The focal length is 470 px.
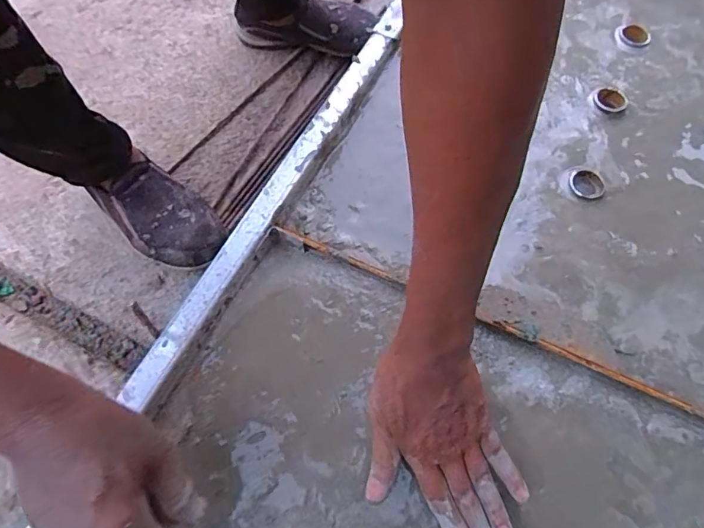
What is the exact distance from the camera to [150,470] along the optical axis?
32.4 cm

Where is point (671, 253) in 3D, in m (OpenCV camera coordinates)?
(0.359, -0.012, 0.502)

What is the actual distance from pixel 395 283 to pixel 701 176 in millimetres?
413

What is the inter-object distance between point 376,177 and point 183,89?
1.482 feet

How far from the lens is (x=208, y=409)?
443 mm

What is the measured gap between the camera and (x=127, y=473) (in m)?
0.310

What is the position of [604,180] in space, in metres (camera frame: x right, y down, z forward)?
(0.304, -0.100, 0.541)

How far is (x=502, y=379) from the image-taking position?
45.4 centimetres

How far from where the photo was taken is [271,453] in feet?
1.394

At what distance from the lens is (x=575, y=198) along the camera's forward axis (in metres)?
0.530

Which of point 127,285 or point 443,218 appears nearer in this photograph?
point 443,218

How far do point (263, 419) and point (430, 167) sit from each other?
0.283 m

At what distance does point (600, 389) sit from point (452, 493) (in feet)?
0.596

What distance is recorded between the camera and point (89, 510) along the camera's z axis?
304 millimetres

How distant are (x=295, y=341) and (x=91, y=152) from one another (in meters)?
0.334

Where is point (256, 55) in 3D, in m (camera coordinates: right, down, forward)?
(-0.170, -0.375, 0.850)

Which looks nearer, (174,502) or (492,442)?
(174,502)

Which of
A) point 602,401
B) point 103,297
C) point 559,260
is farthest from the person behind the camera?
point 103,297

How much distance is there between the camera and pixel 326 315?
1.574 feet

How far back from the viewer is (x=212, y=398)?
448mm

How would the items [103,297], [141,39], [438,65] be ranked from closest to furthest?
[438,65]
[103,297]
[141,39]

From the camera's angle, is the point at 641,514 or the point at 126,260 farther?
the point at 126,260

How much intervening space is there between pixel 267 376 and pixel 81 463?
0.587ft
